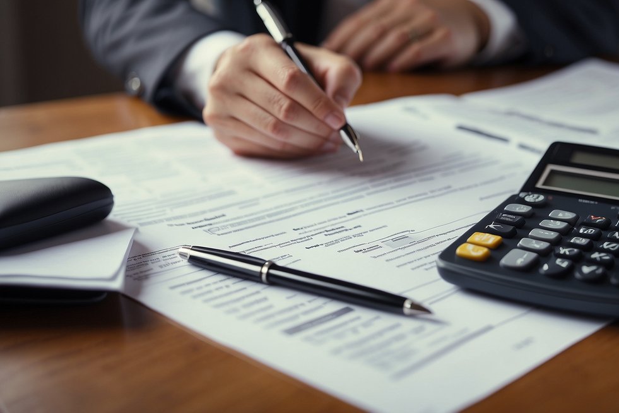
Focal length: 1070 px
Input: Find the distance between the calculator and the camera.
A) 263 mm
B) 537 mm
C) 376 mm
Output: B) 537 mm
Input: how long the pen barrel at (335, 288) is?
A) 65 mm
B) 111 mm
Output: A) 65 mm
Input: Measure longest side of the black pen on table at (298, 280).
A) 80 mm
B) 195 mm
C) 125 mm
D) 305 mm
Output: C) 125 mm
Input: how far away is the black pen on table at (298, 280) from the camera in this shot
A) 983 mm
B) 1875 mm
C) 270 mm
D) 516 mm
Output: D) 516 mm
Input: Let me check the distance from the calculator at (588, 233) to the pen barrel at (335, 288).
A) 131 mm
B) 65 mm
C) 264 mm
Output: A) 131 mm
